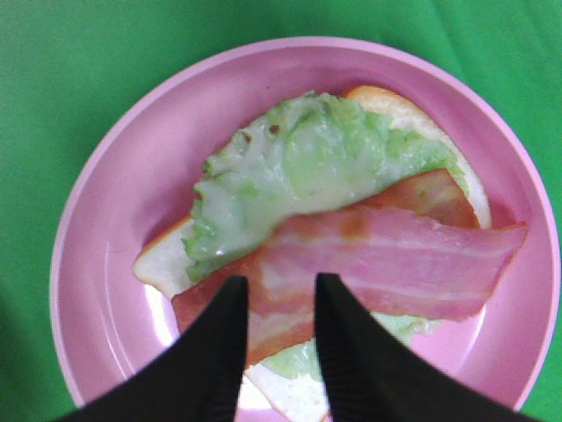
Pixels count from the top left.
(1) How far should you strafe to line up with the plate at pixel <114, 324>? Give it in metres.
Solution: 0.070 m left.
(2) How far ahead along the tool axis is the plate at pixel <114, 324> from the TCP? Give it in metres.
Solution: 0.055 m.
